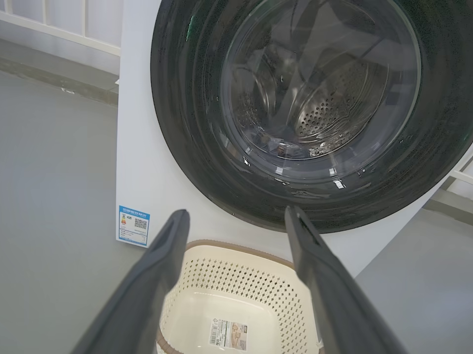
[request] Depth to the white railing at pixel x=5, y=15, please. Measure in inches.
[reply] 36.0 in
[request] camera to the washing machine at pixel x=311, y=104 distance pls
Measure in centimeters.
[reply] 39.3 cm
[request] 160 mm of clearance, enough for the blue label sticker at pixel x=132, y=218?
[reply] yes
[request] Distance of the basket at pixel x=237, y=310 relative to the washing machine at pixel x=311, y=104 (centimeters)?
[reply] 45.2 cm
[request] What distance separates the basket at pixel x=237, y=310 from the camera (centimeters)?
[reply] 52.3 cm
